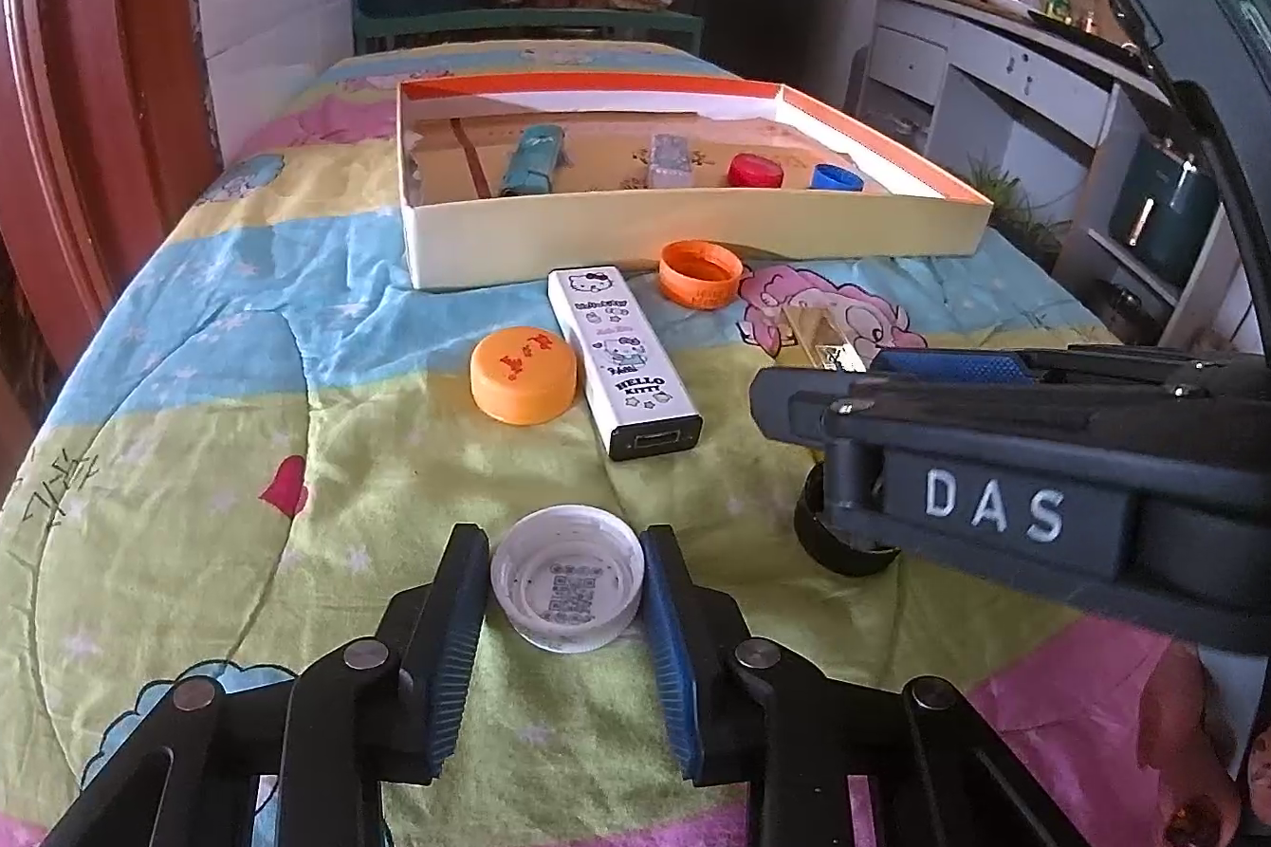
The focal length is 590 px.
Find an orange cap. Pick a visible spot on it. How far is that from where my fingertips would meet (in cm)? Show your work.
Where the fingertips would meet: at (567, 544), depth ≈ 13.1 cm
Orange cap: at (523, 373), depth ≈ 15.6 cm
Ahead = object depth - fingertip depth = 15.6 - 13.1 = 2.5 cm
Right of the fingertips ≈ -1.2 cm
Down from the fingertips ≈ -4.0 cm
Total distance = √(ahead² + right² + down²) = √(2.5² + (-1.2)² + (-4.0)²) = 4.9 cm
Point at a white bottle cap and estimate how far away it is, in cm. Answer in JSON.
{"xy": [565, 570], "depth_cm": 11.7}
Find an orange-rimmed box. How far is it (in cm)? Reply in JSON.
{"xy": [460, 124], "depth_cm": 35.9}
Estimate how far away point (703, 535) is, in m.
0.13
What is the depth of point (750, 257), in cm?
22.8
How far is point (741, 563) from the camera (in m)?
0.12
